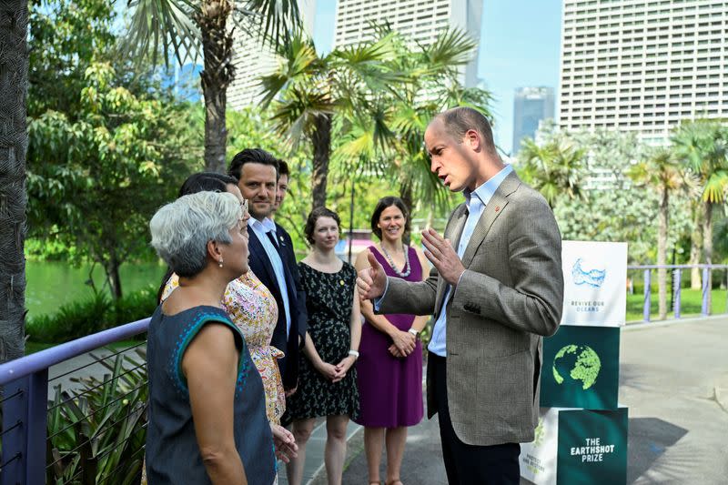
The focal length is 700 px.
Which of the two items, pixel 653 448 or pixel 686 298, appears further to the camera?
pixel 686 298

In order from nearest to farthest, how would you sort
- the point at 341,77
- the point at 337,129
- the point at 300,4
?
the point at 300,4
the point at 341,77
the point at 337,129

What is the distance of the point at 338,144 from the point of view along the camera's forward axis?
54.9 ft

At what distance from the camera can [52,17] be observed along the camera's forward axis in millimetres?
13641

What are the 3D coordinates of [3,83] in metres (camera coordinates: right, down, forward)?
(-2.04, -0.90, 3.95)

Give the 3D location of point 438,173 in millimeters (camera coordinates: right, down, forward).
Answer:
(286, -267, 2691)

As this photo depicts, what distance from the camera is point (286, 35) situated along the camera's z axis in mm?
7250

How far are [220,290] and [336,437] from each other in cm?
262

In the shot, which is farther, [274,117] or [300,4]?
[274,117]

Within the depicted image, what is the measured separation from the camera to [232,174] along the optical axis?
3545mm

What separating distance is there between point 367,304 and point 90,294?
51.1ft

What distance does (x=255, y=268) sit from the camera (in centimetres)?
322

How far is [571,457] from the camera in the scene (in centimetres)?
445

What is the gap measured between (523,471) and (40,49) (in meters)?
12.8

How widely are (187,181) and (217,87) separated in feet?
16.0

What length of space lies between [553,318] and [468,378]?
0.37 metres

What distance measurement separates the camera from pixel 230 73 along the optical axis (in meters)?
7.34

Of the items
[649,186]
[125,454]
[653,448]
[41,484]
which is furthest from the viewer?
[649,186]

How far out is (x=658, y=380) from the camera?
8.55 meters

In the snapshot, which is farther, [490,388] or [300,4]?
[300,4]

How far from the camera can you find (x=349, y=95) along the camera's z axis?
8.97 m

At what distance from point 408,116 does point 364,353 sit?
6.38 m

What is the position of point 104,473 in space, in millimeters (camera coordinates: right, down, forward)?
(-1129, 1004, 3027)
